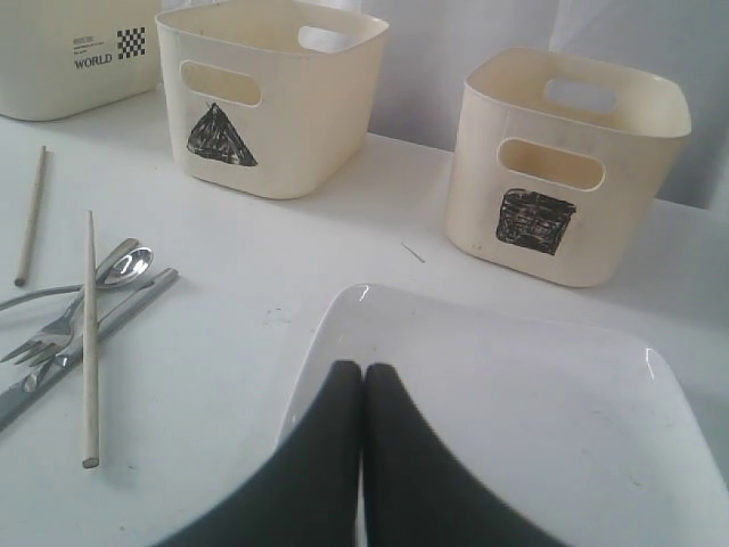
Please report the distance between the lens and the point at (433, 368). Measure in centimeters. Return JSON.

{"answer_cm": 38.3}

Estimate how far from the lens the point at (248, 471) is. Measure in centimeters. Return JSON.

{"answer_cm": 30.3}

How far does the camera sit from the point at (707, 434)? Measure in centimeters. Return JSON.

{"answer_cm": 36.0}

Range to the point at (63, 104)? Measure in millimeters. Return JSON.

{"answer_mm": 624}

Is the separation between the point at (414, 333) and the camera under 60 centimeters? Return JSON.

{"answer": true}

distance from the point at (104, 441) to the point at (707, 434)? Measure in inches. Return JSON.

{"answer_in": 14.3}

